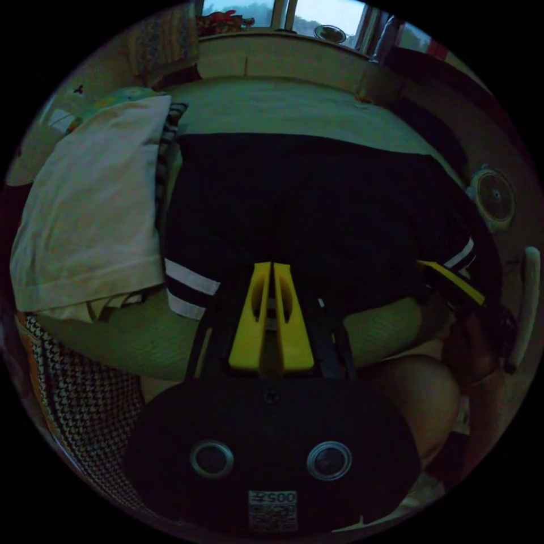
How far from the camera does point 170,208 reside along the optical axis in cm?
19.3

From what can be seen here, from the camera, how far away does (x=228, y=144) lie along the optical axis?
0.748ft

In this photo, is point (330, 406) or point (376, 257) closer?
point (330, 406)

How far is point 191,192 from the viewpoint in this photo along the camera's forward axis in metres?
0.202

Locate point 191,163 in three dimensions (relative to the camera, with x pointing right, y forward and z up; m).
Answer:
(-0.143, 0.209, 0.195)

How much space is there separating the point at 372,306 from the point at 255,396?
21.9 cm

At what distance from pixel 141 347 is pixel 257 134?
442 mm

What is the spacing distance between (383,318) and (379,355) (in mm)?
66

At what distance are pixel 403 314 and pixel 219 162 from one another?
40.2 cm

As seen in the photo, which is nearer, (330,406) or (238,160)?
(330,406)

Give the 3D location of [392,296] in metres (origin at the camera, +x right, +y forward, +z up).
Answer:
(0.181, 0.206, -0.029)

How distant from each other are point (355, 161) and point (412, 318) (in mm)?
337

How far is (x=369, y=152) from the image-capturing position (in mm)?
285

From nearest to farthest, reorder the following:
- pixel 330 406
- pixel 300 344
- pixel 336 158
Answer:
pixel 330 406, pixel 300 344, pixel 336 158

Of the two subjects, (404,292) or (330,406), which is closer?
(330,406)

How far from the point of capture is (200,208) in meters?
0.200

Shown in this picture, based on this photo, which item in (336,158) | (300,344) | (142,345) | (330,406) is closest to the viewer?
(330,406)

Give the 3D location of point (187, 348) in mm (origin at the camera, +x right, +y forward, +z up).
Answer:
(-121, 189, -98)

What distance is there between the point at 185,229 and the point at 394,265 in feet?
1.032

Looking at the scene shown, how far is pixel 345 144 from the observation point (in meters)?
0.283

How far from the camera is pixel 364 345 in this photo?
0.665 ft

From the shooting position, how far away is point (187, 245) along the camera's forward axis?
0.186 m

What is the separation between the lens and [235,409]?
0.139ft
